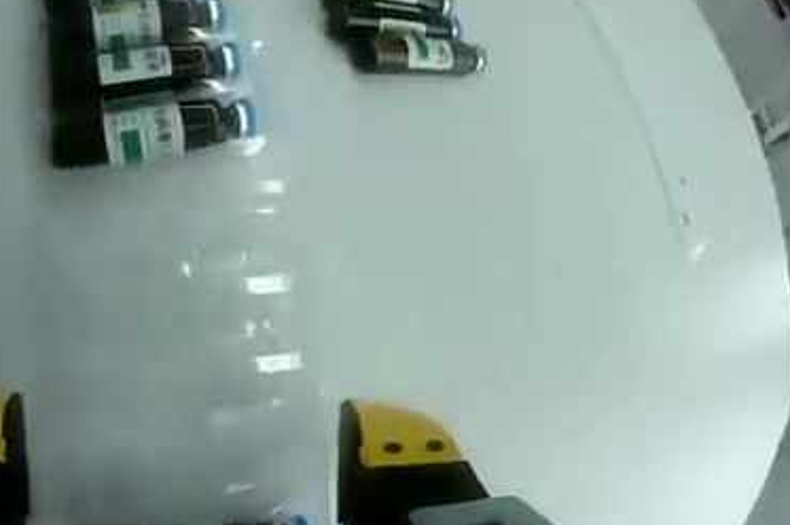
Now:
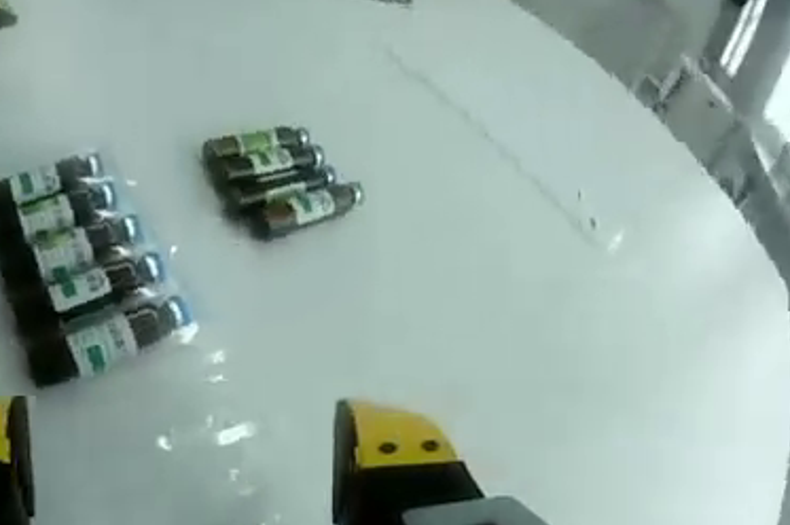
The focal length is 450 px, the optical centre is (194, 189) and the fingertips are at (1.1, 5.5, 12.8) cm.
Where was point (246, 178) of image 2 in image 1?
out of view
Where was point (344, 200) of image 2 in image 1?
[464, 59]
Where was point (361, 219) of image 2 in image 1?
[477, 86]
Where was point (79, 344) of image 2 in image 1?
[116, 126]
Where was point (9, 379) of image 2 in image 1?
[29, 158]
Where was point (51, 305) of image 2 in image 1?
[97, 77]
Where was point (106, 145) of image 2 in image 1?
out of view
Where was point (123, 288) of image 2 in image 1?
[189, 76]
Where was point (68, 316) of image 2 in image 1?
[113, 94]
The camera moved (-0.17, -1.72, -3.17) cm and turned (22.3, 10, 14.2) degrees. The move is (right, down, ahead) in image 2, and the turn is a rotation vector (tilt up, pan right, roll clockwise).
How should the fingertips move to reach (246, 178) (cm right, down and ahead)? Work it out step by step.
Same point in image 1: out of view, so can't triangulate
Depth ≈ 24.8 cm
Right of the camera = (x − centre x) × depth / focal length = (246 − 194) × 24.8 / 450 = 2.9 cm
Down from the camera = (y − centre y) × depth / focal length = (178 − 189) × 24.8 / 450 = -0.6 cm
Offset = (right, down, depth) − fingertips = (2.9, -0.6, 24.8) − (1.1, 5.5, 12.8) = (1.8, -6.1, 12.0) cm
Would the fingertips close on that exact spot? no
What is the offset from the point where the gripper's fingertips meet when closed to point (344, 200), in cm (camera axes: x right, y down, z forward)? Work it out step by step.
Same point in image 1: (464, 59)
Lens distortion: too large to triangulate
Depth ≈ 24.3 cm
Right of the camera ≈ 8.4 cm
Down from the camera ≈ 0.6 cm
Offset = (right, down, depth) − fingertips = (8.4, 0.6, 24.3) − (1.1, 5.5, 12.8) = (7.3, -4.9, 11.5) cm
Would the fingertips close on that exact spot? no
